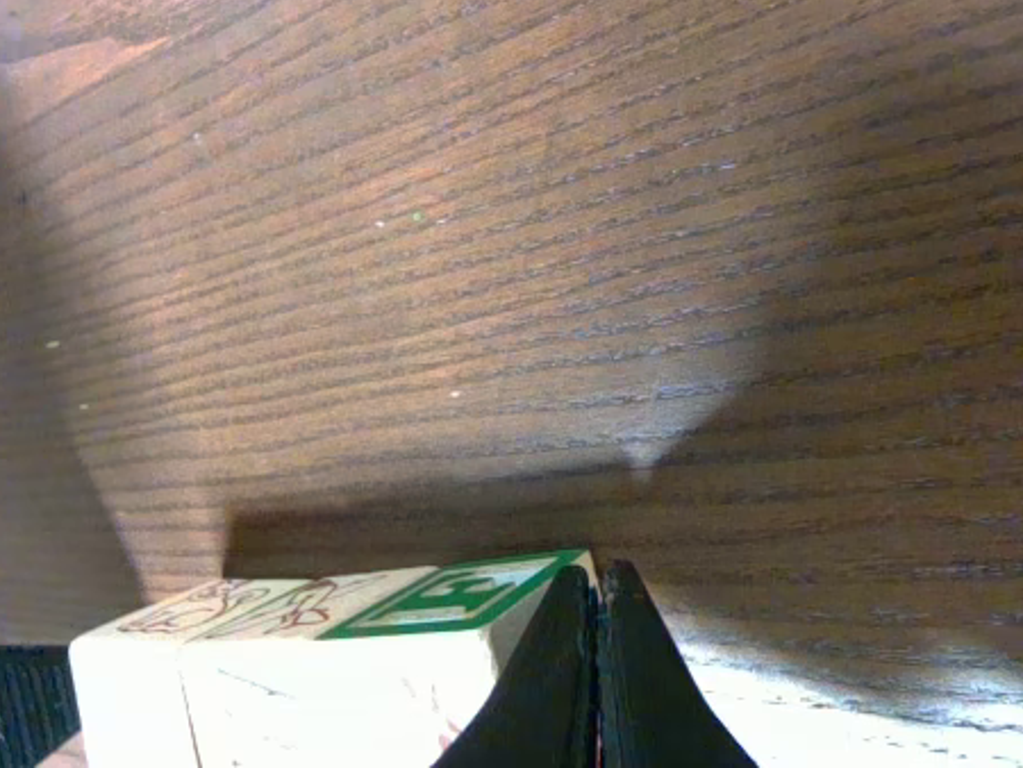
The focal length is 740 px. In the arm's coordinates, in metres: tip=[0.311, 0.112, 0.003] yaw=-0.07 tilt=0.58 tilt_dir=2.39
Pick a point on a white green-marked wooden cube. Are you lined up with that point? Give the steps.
White green-marked wooden cube: pixel (333, 673)
Going straight down, the gripper lands at: (626, 587)
Error right in the picture ≈ -0.028 m
Error up in the picture ≈ -0.007 m
Picture right, in the arm's axes = (cos(yaw), sin(yaw)) = (cos(-0.07), sin(-0.07)) = (0.998, -0.070)
Picture up, in the arm's axes = (-sin(yaw), cos(yaw)) = (0.070, 0.998)
Move = error right × picture right + error up × picture up = -0.028 × (0.998, -0.070) + (-0.007) × (0.070, 0.998) = (-0.028, -0.005) m
Target = tip + move = (0.311, 0.112) + (-0.028, -0.005) = (0.283, 0.107) m
Length of the move = √((-0.028)² + (-0.005)²) = 0.028 m
Lined up (within 0.02 m)? 0.028 ≥ 0.02, so no
